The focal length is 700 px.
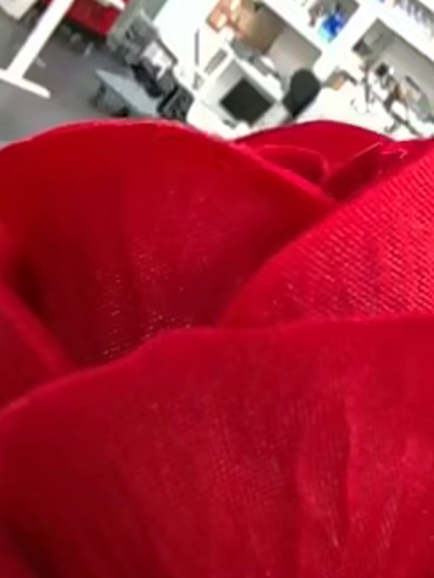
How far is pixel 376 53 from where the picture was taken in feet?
17.222

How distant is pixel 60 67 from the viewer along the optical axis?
206.01 inches

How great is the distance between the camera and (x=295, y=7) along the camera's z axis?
537.5 centimetres

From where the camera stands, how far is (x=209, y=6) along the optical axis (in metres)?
5.662

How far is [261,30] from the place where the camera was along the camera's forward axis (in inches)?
213.59

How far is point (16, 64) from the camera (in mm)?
4464

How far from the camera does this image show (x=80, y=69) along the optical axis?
5510 millimetres
